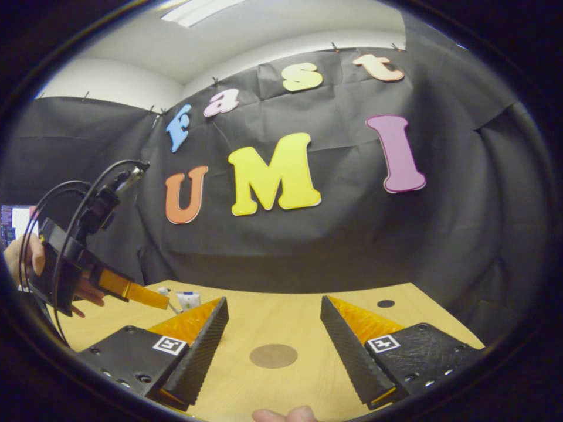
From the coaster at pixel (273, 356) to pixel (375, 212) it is 510 millimeters.
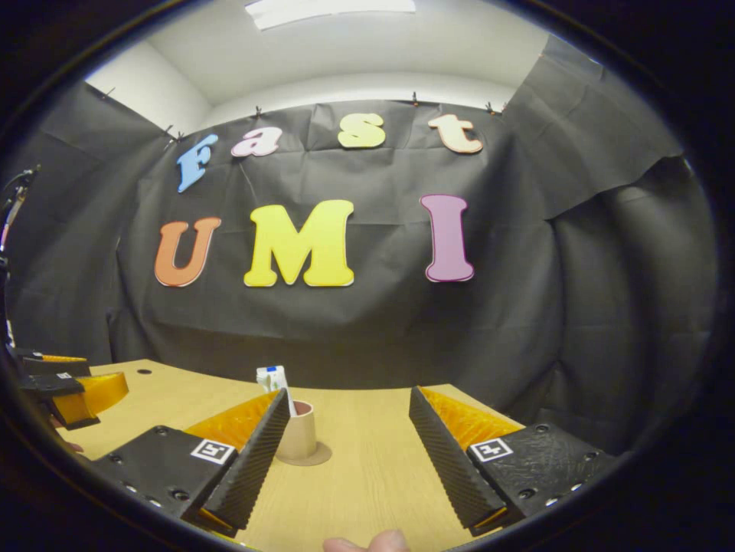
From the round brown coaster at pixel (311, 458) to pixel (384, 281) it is 533 millimeters.
